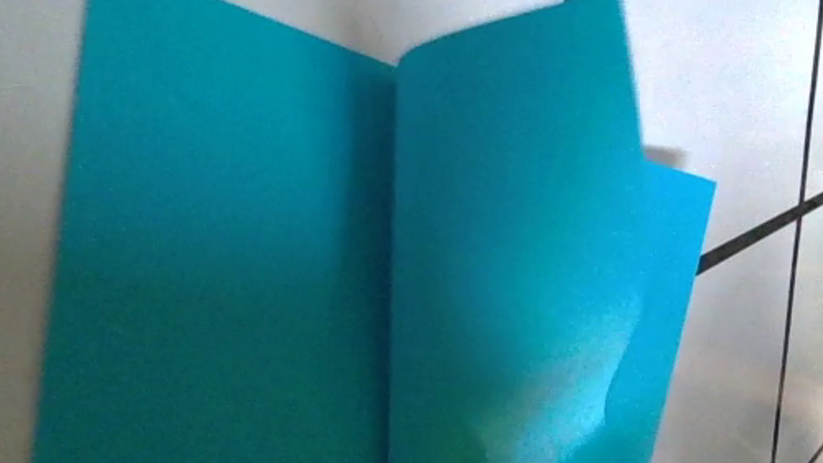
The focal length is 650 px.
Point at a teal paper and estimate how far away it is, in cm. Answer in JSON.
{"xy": [210, 448], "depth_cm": 6.2}
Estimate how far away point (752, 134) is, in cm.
14.1
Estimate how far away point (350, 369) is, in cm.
7.2
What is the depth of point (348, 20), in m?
0.06
